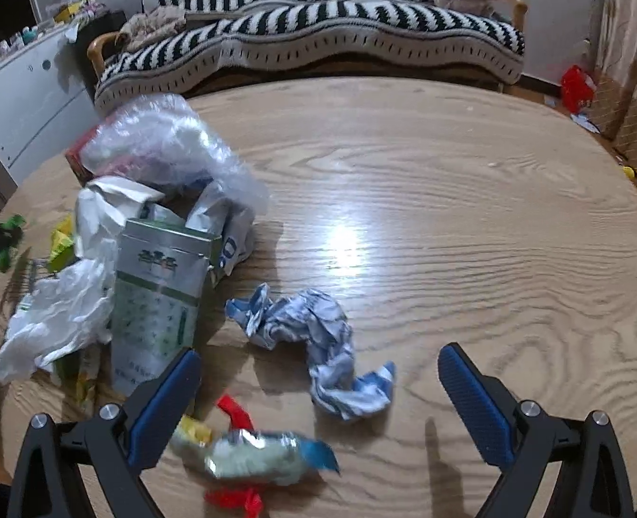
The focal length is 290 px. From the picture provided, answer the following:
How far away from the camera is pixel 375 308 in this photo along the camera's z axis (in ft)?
0.522

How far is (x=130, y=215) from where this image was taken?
0.455ft

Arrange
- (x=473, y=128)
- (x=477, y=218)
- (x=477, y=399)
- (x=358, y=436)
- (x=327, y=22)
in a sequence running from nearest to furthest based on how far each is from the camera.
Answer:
(x=477, y=399) → (x=358, y=436) → (x=477, y=218) → (x=473, y=128) → (x=327, y=22)

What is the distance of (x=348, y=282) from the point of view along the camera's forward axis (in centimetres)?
17.0

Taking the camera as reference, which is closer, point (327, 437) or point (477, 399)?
point (477, 399)

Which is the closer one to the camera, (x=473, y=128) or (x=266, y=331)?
(x=266, y=331)

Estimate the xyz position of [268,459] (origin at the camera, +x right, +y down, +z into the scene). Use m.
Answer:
(-0.020, 0.078, 0.093)

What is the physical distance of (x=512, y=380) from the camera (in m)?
0.124

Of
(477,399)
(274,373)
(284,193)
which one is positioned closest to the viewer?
(477,399)

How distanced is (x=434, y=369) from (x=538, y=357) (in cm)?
7.0

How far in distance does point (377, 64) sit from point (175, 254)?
94.1cm

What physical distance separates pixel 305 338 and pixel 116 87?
118.2 cm

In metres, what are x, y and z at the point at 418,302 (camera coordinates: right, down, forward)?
(0.057, 0.025, 0.158)

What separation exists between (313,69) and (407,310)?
90.6 centimetres

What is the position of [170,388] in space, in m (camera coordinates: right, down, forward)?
(-0.048, 0.042, 0.079)

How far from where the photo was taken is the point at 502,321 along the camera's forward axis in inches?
5.69

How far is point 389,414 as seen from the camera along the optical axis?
0.126m

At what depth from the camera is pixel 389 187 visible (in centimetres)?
21.3

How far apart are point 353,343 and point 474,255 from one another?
99mm

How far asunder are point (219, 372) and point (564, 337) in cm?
21.3

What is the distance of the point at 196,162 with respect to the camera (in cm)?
15.4

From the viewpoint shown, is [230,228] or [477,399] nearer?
[477,399]

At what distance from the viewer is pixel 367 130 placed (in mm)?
262
